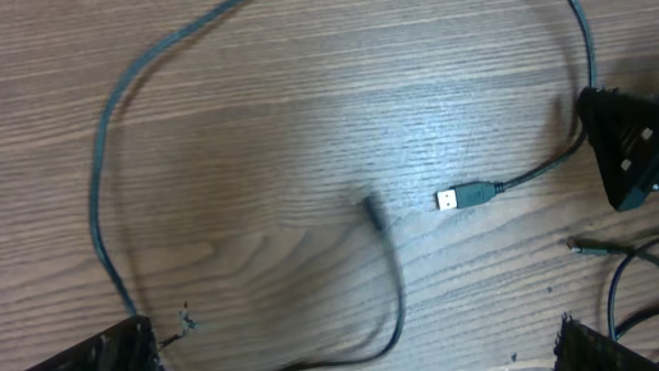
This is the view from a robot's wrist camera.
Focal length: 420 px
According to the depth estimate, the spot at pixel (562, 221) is 290 millimeters from the camera.
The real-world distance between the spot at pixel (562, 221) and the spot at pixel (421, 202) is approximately 105 millimeters.
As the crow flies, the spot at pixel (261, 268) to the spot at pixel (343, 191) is 79 millimeters.
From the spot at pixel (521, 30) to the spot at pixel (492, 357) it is 238 millimeters.
